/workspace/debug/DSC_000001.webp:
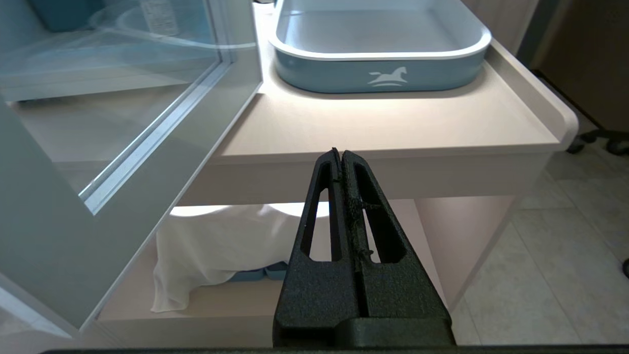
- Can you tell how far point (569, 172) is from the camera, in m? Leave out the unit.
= 1.58
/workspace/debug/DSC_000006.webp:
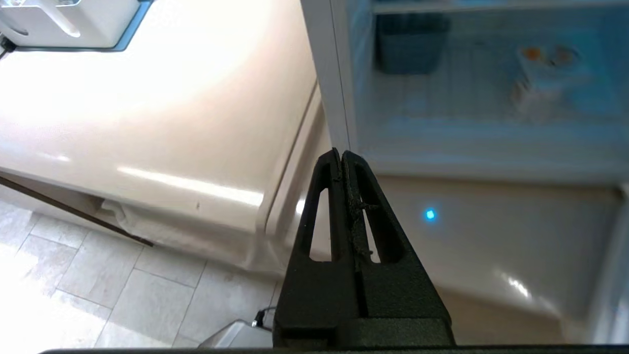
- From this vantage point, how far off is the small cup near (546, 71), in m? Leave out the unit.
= 0.35
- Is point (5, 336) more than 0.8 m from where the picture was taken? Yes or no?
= yes
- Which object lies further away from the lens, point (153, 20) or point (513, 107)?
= point (153, 20)
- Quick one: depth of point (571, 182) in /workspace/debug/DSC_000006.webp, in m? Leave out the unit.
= 0.37
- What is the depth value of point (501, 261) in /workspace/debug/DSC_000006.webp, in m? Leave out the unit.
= 0.38
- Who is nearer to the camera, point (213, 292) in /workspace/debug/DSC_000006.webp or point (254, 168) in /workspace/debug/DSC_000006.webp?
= point (254, 168) in /workspace/debug/DSC_000006.webp
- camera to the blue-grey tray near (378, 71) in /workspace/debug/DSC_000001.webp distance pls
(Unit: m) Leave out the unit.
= 0.47
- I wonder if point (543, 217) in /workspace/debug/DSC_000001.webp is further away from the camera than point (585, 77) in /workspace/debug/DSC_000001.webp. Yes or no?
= no
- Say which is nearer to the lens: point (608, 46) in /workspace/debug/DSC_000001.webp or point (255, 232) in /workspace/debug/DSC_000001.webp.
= point (255, 232) in /workspace/debug/DSC_000001.webp
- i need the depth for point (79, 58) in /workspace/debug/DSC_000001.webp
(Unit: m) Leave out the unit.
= 0.47
